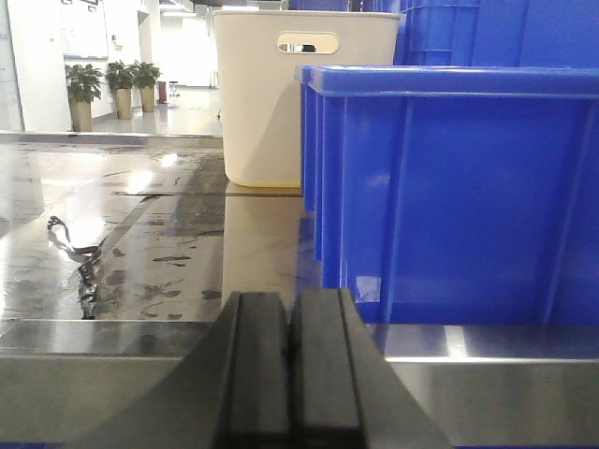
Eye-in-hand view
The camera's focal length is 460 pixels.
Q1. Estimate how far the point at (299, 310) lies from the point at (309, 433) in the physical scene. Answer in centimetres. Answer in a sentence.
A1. The real-world distance between the point at (309, 433) and the point at (299, 310) is approximately 3.2 centimetres.

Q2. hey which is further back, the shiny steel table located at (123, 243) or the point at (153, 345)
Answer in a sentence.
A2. In terms of distance to the camera, between the shiny steel table located at (123, 243) and the point at (153, 345) the larger belongs to the shiny steel table located at (123, 243).

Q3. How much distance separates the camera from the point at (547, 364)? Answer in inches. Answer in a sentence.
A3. Measured from the camera, the point at (547, 364) is 10.0 inches away.

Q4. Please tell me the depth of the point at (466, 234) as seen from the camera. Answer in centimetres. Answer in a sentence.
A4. The z-distance from the camera to the point at (466, 234) is 28.1 centimetres.

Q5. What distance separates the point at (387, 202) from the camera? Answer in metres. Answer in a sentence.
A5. In camera coordinates, the point at (387, 202) has a depth of 0.277 metres.

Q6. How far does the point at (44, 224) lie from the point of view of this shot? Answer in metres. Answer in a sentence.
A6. From the viewpoint of this photo, the point at (44, 224) is 0.505 metres away.

